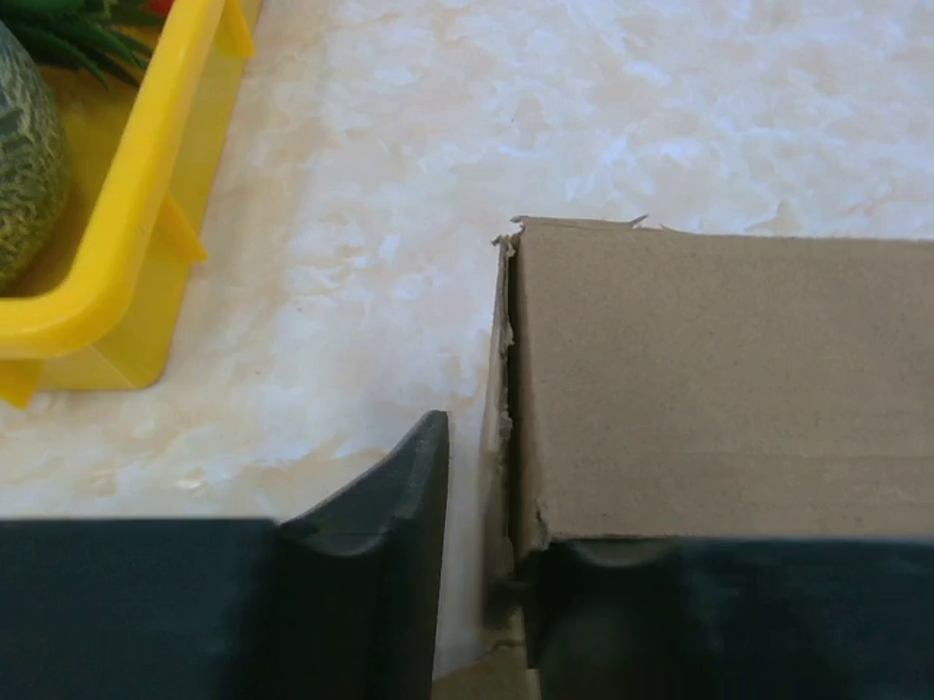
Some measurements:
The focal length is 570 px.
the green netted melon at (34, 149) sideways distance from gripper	0.14 meters left.
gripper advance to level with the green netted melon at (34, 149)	0.08 meters.
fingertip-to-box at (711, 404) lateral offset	0.04 meters right.
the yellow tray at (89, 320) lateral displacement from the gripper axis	0.10 meters left.
